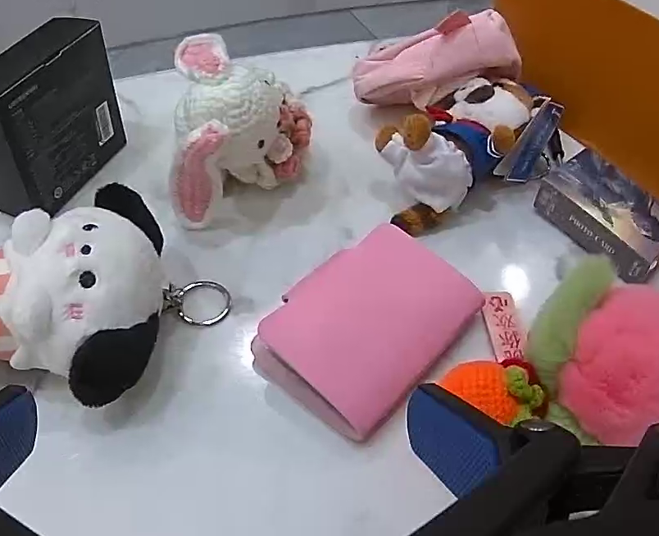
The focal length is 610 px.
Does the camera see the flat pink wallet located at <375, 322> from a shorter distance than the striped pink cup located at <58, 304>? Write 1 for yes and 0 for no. 0
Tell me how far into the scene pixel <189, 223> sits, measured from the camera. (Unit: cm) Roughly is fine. 36cm
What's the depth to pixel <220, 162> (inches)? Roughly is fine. 13in
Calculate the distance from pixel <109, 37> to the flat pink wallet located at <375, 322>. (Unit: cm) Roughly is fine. 137cm
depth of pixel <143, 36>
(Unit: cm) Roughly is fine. 142cm
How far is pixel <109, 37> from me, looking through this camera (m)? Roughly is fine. 1.39m
